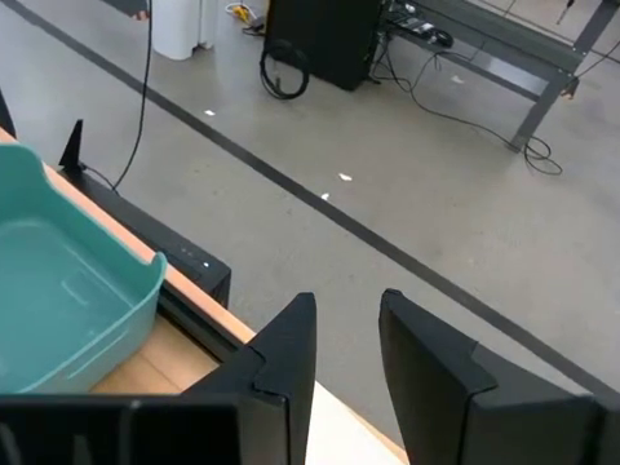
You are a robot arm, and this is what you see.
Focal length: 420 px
<question>I want to know the distance between the gripper fingertips and the teal bin at (29,291). Give it in inches.</question>
<answer>~13.3 in.</answer>
